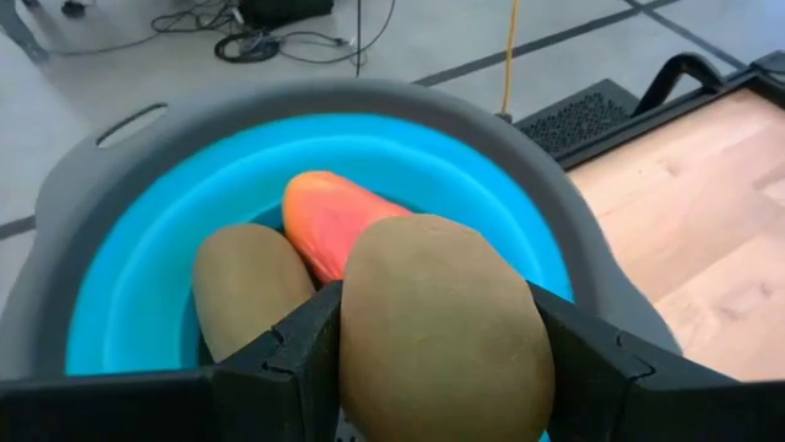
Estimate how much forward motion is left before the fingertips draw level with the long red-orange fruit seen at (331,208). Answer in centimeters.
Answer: About 7.2 cm along the axis.
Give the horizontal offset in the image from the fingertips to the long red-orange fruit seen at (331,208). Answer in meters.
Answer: Roughly 0.039 m left for the long red-orange fruit seen at (331,208).
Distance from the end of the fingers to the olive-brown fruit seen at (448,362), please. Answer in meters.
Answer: Around 0.038 m, I'd say.
